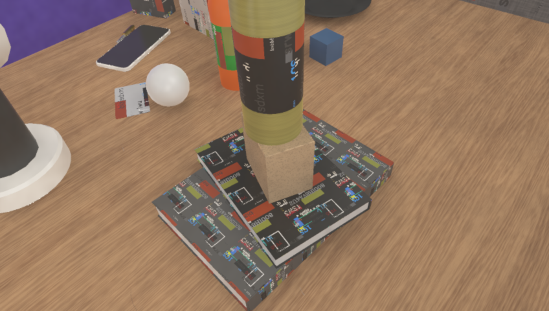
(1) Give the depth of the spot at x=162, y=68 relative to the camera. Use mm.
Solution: 573
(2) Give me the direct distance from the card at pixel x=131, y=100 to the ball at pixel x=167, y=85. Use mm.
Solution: 99
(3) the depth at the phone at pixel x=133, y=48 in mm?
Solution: 731
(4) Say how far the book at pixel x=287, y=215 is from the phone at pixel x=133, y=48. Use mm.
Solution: 514
